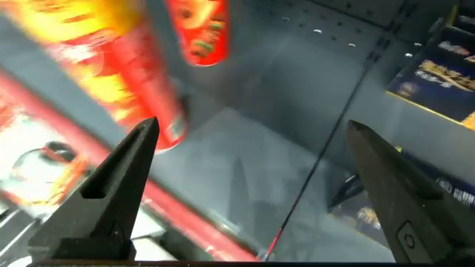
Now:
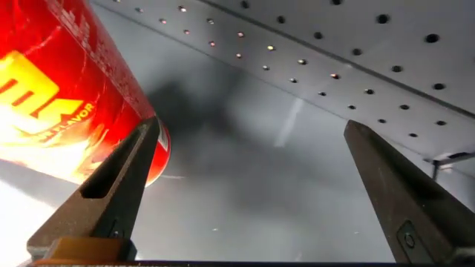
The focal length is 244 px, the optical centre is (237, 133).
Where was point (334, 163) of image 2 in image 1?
[313, 62]
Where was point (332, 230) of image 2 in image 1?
[308, 92]
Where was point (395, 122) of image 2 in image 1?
[351, 37]
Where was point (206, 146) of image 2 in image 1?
[237, 49]
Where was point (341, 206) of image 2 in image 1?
[315, 82]
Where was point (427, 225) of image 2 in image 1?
on the gripper
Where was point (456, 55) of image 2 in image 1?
out of view
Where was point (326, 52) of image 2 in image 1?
out of view
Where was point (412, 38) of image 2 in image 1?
out of view
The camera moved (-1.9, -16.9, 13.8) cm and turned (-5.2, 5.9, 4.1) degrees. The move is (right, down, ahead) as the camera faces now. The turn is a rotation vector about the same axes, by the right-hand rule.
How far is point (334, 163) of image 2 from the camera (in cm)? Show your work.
Match in image 1: (313, 62)
Lens distortion: small
With the camera's turn undone = (313, 62) rotated by (5.2, -5.9, -4.1) degrees = (282, 35)
Shift in y = 35 - 163 = -128 px
Pixels from centre = 35 - 133 = -98 px
Depth = (focal length · move down - pixels from centre · move ahead) / shift = (244 · (-16.9) - (-98) · 13.8) / (-128) = (-4123.6 - (-1352.4)) / (-128) = -2771.2 / (-128) = 21.6 cm
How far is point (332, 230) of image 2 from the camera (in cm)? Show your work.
Match in image 1: (308, 92)
Lens distortion: small
With the camera's turn undone = (308, 92) rotated by (5.2, -5.9, -4.1) degrees = (279, 66)
Shift in y = 66 - 230 = -164 px
Pixels from centre = 66 - 133 = -67 px
Depth = (focal length · move down - pixels from centre · move ahead) / shift = (244 · (-16.9) - (-67) · 13.8) / (-164) = (-4123.6 - (-924.6)) / (-164) = -3199 / (-164) = 19.5 cm
